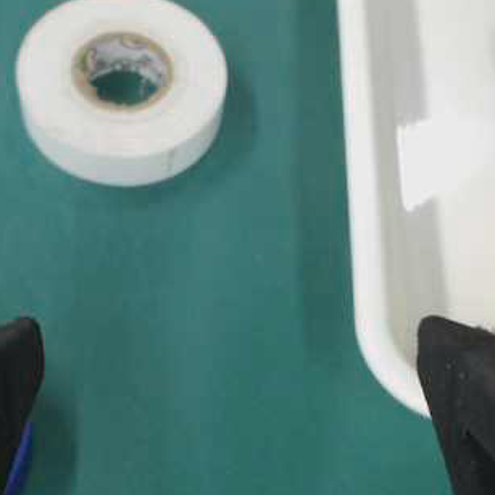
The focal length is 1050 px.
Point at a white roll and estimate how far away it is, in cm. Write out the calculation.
Location: (102, 139)
Opposite edges: (18, 88), (226, 88)
Size in pixels = 226 − 18 = 208 px
Real size ≈ 7.4 cm
Depth = focal length × real size ÷ size in pixels = 1050 × 7.4 ÷ 208 = 37.4 cm
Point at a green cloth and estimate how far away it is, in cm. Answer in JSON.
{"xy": [231, 490], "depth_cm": 32.7}
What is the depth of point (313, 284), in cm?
36.4
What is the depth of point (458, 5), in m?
0.43
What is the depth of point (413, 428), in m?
0.34
